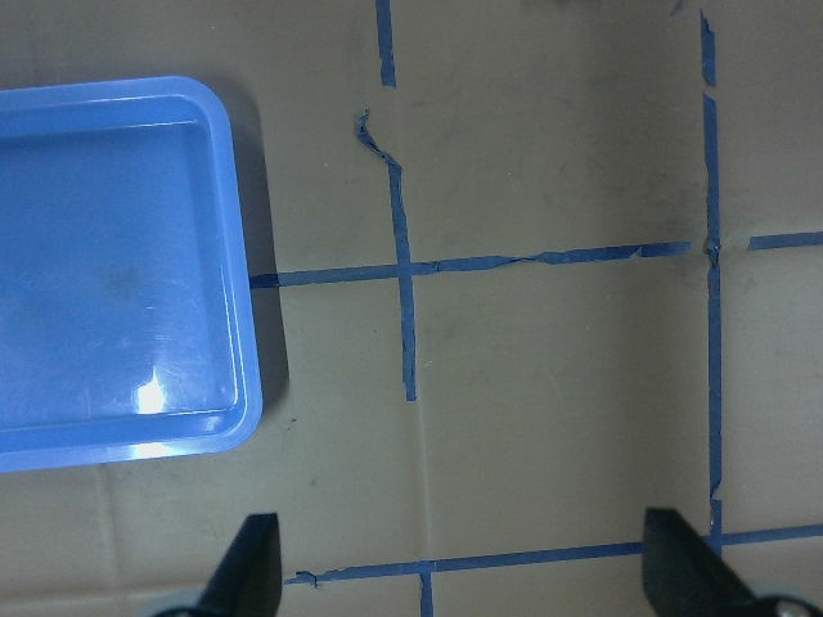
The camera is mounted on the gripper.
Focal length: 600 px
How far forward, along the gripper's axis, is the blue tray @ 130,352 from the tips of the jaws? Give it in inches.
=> The along-axis distance from the fingertips to the blue tray @ 130,352 works out to 11.2in.
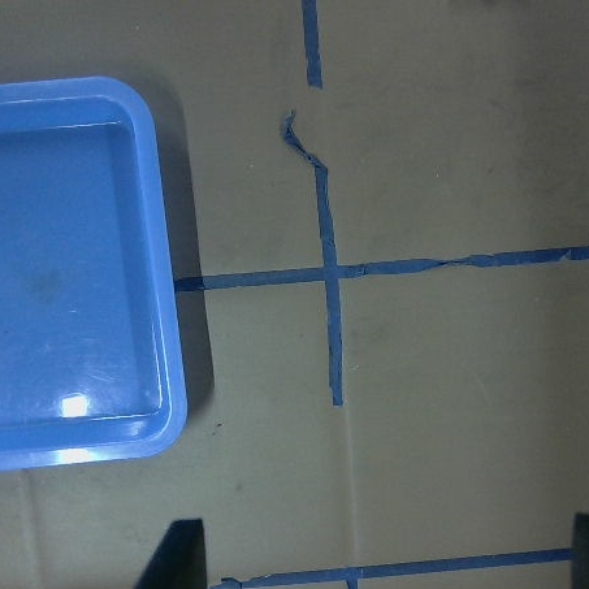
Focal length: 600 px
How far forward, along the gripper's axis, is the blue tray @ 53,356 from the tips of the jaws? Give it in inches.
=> The along-axis distance from the fingertips to the blue tray @ 53,356 works out to 11.2in.
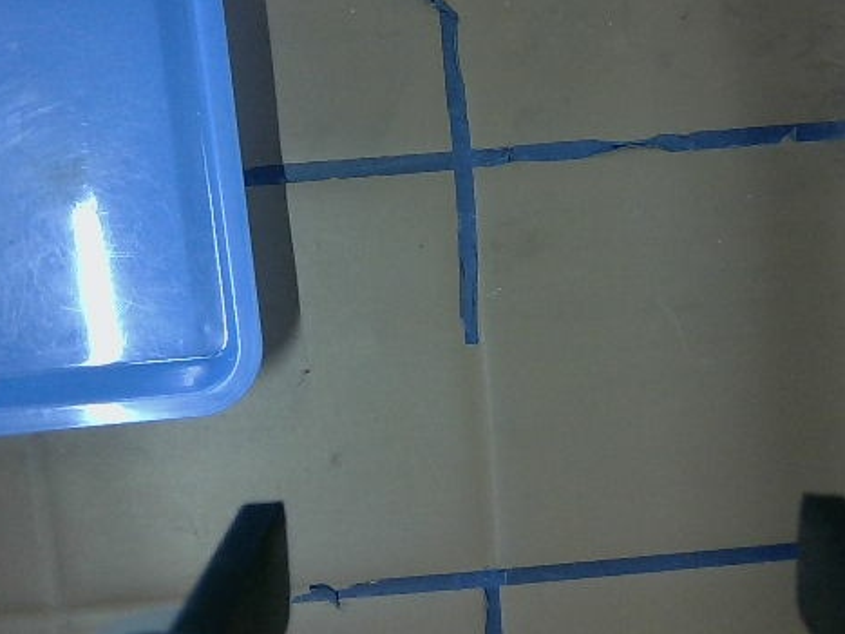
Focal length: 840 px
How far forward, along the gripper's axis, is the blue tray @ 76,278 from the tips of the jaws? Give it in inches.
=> The along-axis distance from the fingertips to the blue tray @ 76,278 works out to 11.3in.
